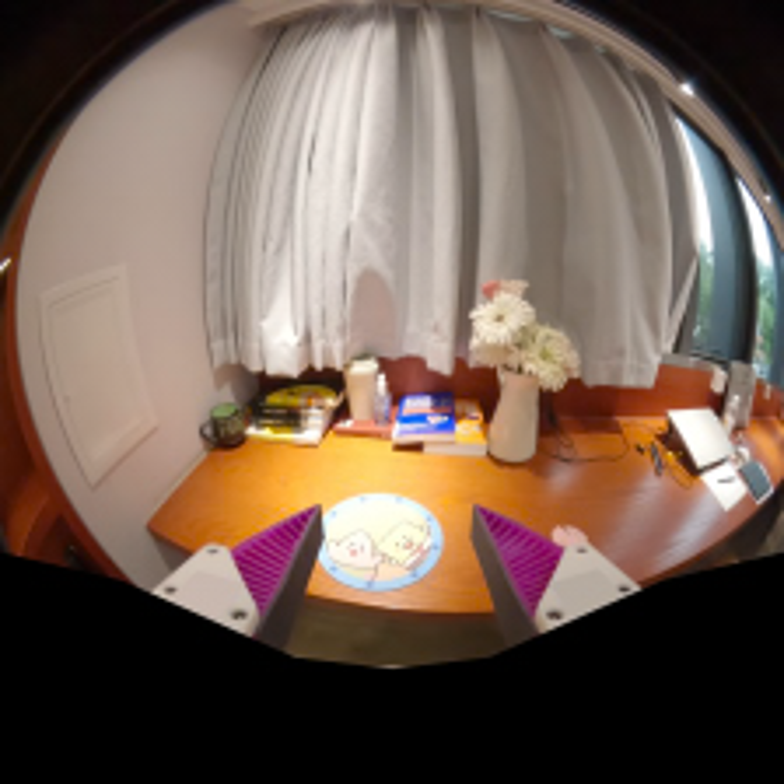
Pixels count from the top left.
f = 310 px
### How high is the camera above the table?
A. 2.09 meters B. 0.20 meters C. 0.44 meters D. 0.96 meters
C

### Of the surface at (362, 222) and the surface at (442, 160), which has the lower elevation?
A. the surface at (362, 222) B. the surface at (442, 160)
A

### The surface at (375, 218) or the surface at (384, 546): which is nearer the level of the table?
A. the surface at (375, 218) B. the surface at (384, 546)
B

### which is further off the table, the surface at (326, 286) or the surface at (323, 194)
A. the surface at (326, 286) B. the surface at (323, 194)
B

